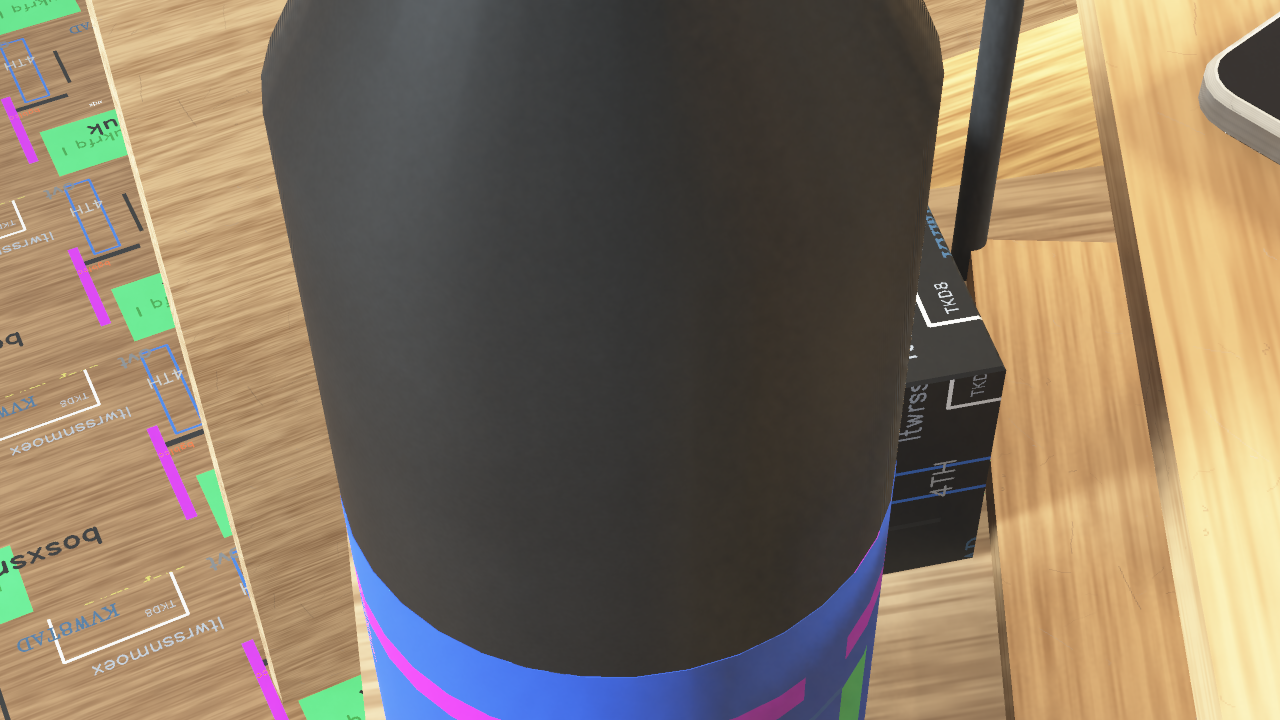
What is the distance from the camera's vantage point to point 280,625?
114.2 centimetres

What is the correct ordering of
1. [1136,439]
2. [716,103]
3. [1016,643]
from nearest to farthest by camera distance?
[716,103], [1016,643], [1136,439]

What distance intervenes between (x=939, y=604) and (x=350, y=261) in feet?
0.897

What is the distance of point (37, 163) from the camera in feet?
5.058

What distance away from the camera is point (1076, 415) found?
50.1cm

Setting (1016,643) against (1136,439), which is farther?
(1136,439)

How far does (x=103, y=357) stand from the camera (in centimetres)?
139.7

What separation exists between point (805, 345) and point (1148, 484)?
270mm

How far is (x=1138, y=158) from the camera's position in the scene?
0.334 m

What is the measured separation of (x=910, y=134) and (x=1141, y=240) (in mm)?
97

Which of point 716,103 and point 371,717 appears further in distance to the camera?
point 371,717

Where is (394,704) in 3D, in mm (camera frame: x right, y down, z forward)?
(-41, 57, 323)

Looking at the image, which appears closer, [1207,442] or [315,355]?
[315,355]

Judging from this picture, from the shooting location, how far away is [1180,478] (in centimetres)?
28.6

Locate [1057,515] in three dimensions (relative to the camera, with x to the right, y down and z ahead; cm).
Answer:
(10.3, 3.8, 47.9)

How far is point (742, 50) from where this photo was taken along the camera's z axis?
0.217 metres

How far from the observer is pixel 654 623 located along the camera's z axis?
27.0 cm

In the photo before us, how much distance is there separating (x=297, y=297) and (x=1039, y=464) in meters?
0.557

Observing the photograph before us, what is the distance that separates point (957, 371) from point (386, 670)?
168mm

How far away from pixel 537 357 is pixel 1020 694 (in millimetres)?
247

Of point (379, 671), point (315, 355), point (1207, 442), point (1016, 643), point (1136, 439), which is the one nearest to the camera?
point (315, 355)

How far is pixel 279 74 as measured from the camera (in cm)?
24.2

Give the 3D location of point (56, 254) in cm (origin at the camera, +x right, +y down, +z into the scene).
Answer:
(-44.0, -8.0, 147.0)
